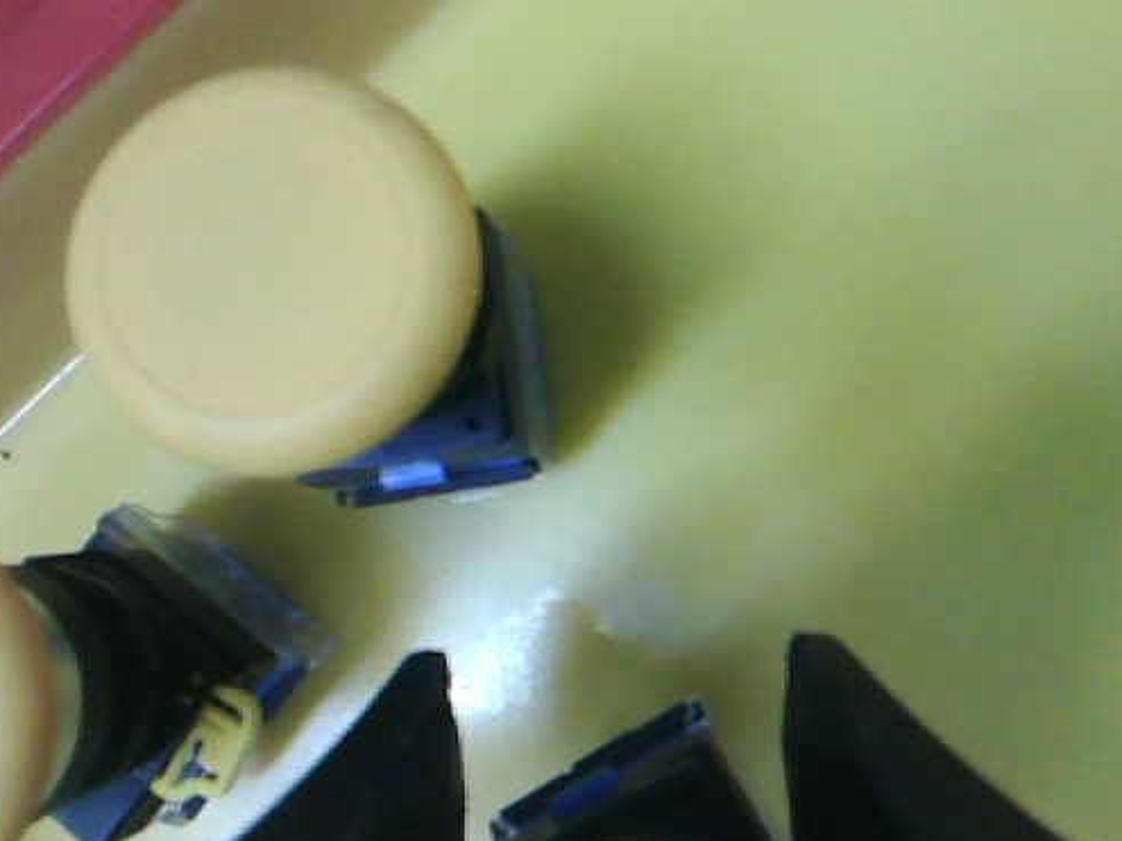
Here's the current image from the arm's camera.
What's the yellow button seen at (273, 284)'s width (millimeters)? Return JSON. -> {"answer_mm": 37}
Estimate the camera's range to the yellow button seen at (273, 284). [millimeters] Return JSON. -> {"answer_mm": 101}
